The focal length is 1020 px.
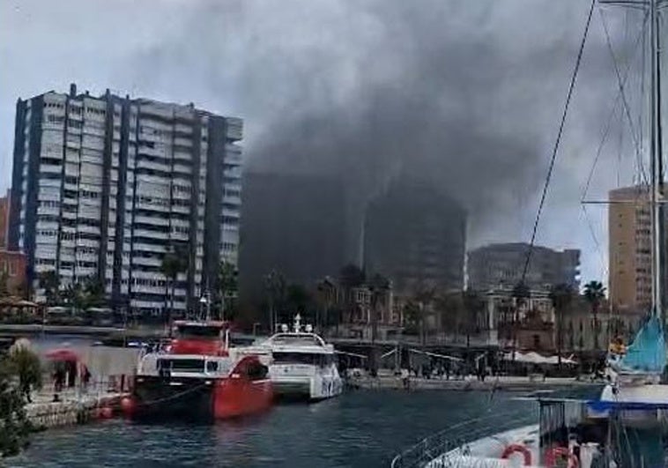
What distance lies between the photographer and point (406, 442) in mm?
57250

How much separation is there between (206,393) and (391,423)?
566 inches

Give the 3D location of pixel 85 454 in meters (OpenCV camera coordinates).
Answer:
(-10.85, 9.60, 44.28)

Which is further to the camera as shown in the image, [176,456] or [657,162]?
[176,456]

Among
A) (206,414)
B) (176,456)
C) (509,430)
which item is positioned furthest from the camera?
(206,414)

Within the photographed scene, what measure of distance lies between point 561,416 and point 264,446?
28.4 metres

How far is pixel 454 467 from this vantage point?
76.1 ft

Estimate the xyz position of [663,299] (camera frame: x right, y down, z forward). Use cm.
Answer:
(979, 194, 3023)

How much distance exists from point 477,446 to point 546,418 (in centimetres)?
317

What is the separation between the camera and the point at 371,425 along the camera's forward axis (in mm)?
69625

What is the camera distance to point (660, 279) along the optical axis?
29688 millimetres

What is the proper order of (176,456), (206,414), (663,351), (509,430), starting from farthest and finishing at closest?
1. (206,414)
2. (176,456)
3. (509,430)
4. (663,351)

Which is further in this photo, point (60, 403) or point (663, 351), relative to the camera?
point (60, 403)

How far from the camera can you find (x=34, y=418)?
51.1 metres

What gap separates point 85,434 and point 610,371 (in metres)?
34.5

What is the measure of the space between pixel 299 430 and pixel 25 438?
4479 cm

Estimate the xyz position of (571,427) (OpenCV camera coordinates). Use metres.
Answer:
(5.71, 4.64, 24.42)

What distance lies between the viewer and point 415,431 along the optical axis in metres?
65.2

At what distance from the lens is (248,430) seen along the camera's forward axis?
60.6m

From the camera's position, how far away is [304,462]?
44.3m

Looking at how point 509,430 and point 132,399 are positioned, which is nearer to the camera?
point 509,430

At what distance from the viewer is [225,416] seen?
223 ft

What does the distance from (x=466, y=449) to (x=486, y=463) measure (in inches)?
104
